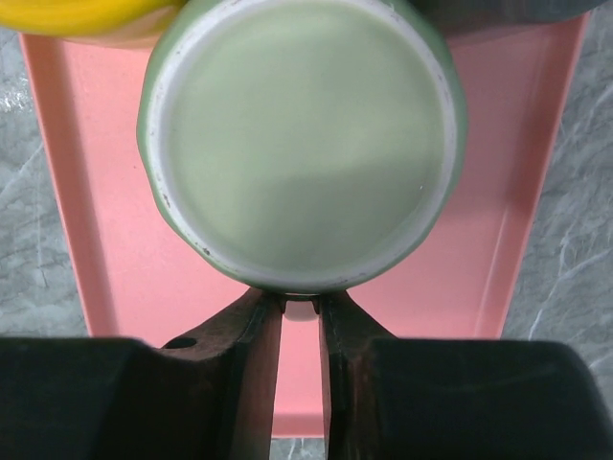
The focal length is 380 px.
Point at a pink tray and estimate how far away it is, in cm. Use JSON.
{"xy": [147, 287], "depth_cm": 20.0}
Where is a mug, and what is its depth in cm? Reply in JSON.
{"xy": [303, 125], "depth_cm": 9.1}
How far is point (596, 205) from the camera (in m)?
0.193
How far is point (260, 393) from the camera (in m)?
0.081
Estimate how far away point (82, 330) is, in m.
0.211
